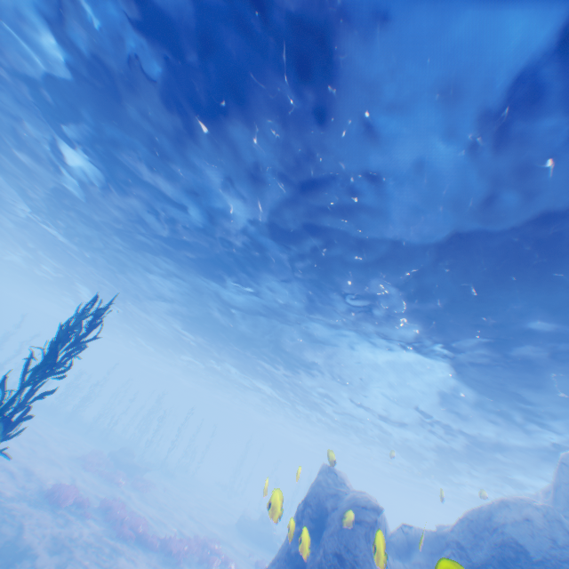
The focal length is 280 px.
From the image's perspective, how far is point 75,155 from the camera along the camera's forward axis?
12.1m

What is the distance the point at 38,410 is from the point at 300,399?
102ft

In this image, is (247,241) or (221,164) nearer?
(221,164)

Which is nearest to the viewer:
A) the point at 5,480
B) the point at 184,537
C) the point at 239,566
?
the point at 5,480

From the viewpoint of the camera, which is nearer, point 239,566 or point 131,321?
point 239,566

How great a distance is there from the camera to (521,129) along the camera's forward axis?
5414 millimetres

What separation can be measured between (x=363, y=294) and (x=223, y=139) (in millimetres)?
7537

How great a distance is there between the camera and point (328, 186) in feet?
26.8

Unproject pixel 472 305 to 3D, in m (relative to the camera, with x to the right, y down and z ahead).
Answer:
(6.29, 0.70, 9.52)

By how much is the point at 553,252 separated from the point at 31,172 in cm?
2208

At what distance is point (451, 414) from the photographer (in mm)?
17391

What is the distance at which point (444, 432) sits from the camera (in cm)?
2042

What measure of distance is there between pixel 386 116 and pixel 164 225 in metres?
11.0

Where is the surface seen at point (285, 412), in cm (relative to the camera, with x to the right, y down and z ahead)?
(19, 1875, 4153)

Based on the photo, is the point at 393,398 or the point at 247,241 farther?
the point at 393,398

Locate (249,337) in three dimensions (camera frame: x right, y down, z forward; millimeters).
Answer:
(-2660, 4006, 21547)

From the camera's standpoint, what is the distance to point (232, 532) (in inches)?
997

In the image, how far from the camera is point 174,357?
43.6m

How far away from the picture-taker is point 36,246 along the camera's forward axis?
1030 inches

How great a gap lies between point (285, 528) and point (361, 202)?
48944 mm

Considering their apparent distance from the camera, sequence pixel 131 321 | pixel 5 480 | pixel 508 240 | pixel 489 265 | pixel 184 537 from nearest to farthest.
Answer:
pixel 508 240
pixel 489 265
pixel 5 480
pixel 184 537
pixel 131 321

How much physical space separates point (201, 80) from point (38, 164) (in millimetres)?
12072

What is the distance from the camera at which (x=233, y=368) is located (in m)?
32.4
